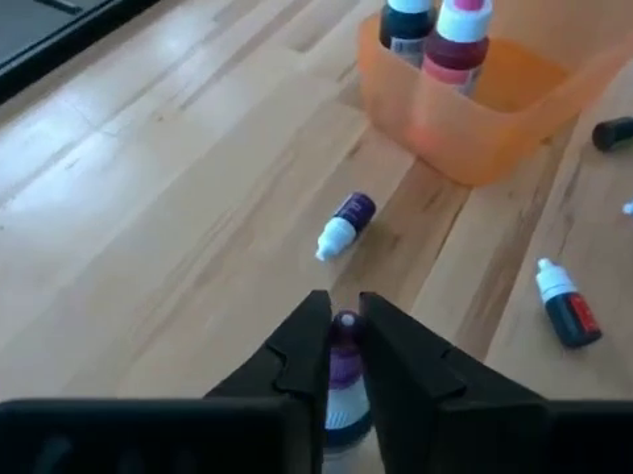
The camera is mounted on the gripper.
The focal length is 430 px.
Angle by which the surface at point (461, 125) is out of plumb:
3°
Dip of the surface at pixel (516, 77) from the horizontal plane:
0°
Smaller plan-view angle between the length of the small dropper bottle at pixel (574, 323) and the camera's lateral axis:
80°
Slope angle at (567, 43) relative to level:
73°
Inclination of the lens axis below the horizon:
56°
